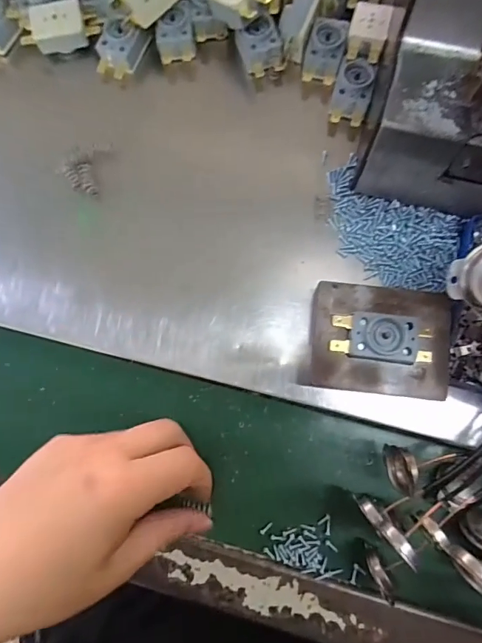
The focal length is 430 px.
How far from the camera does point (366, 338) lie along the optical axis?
244mm

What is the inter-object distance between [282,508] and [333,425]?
2.57 inches

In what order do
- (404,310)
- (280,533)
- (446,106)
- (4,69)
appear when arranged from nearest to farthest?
1. (446,106)
2. (404,310)
3. (280,533)
4. (4,69)

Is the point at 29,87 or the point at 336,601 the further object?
the point at 29,87

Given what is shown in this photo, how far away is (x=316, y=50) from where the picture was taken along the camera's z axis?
309mm

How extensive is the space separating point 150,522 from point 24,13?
1.244 feet

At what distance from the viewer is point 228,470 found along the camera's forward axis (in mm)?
291

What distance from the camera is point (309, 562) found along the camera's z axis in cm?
27.6

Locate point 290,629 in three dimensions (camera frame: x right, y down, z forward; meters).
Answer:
(0.031, 0.194, 0.268)

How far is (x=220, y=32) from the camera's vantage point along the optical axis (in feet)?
1.087

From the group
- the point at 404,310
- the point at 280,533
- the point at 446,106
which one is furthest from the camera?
the point at 280,533

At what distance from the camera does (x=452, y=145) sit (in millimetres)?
226

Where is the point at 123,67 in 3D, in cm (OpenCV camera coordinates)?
(-9.0, -19.3, 32.5)

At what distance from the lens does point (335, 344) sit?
0.834ft

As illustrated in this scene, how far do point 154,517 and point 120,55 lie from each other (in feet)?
1.060

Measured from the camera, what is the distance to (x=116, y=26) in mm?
321

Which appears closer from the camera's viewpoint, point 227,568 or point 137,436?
point 137,436

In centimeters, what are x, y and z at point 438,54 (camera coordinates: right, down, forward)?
(10.7, -14.5, 23.1)

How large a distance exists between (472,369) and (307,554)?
158 mm

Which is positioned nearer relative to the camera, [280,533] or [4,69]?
[280,533]

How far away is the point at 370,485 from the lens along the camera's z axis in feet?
0.925

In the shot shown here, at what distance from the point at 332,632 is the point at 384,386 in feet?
0.520

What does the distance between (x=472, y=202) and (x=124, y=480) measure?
27.0cm
